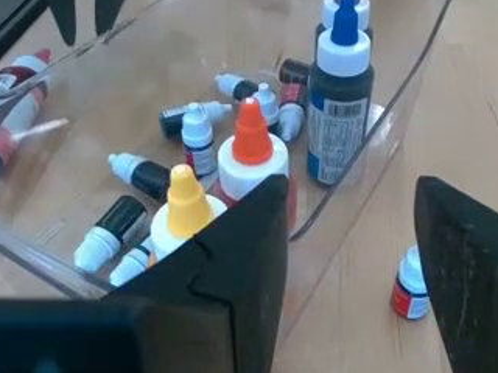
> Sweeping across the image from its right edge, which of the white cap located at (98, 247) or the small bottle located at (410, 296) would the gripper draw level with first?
The small bottle.
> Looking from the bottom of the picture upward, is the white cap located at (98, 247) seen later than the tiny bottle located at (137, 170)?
No.
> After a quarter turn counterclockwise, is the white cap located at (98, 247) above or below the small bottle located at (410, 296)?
Below.
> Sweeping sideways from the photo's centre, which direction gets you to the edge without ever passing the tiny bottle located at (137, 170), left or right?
Right.
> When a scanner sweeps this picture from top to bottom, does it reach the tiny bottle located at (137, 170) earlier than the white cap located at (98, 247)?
Yes.
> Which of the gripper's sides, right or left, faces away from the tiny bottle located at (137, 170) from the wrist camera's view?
Right.
